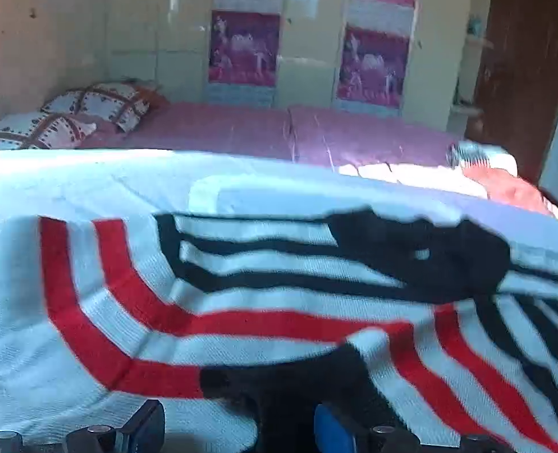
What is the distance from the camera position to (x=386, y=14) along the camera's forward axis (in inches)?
89.03

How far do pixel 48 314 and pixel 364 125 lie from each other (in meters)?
1.722

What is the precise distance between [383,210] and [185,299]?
193 mm

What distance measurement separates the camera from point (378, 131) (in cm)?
169.3

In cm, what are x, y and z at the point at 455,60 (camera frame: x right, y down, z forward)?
(110.0, -107.7, 238.3)

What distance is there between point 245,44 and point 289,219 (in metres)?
2.306

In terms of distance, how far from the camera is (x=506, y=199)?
1190mm

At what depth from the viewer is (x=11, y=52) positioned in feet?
4.073

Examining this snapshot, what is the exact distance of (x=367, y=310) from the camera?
0.737 ft

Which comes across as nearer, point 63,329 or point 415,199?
point 63,329

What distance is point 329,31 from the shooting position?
7.596 ft

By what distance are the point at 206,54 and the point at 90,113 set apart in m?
1.072

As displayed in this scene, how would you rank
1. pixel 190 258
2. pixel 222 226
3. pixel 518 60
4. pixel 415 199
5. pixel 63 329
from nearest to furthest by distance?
pixel 63 329 < pixel 190 258 < pixel 222 226 < pixel 415 199 < pixel 518 60

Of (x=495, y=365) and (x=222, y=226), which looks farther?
(x=222, y=226)

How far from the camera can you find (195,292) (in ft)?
0.711

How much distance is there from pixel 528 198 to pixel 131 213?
128.8cm

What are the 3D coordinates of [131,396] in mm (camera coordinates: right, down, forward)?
(-57, 64, 149)

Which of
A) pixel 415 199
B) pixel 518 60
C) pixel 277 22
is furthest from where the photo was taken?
pixel 518 60

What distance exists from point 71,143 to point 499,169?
1383mm

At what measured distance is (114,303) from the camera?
196 mm

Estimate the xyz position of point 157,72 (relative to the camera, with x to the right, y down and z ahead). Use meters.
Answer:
(-0.696, -0.942, 2.379)

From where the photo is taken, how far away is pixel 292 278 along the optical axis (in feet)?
0.791

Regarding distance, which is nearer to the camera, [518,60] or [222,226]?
[222,226]
